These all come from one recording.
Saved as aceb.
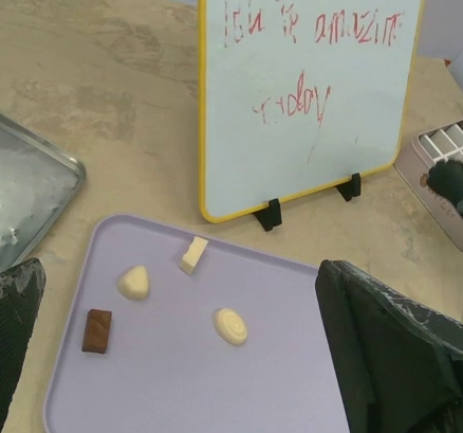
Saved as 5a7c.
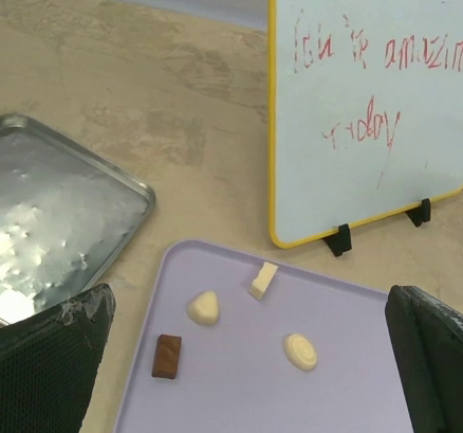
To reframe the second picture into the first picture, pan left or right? right
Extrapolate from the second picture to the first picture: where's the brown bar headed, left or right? left
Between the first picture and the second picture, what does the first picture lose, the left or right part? left
